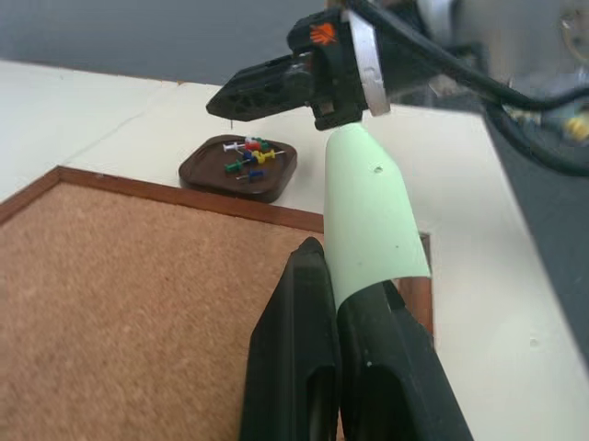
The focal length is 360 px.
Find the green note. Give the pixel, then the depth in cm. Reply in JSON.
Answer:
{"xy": [369, 221], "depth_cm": 7.8}

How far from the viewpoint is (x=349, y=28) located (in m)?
0.18

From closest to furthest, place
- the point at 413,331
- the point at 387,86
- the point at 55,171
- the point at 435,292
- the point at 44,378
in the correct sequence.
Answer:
the point at 413,331 → the point at 44,378 → the point at 387,86 → the point at 435,292 → the point at 55,171

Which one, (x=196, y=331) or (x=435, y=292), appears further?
(x=435, y=292)

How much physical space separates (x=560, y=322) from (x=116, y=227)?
28.2 cm

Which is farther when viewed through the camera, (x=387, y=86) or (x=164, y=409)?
(x=387, y=86)

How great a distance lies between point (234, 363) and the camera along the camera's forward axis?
0.17m

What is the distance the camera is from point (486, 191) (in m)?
0.32

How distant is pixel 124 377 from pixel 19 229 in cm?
14.5

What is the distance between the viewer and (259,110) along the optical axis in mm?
230

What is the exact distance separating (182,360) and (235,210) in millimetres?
116

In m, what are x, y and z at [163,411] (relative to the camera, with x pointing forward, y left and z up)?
(0.151, 0.055, -0.078)

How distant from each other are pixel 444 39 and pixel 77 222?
248 mm

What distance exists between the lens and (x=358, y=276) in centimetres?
6.9

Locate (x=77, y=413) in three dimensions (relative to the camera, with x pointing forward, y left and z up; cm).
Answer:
(14.9, 9.0, -7.8)

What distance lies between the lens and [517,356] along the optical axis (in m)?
0.19

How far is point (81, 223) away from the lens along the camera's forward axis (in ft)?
0.80

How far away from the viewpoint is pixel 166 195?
0.27 m
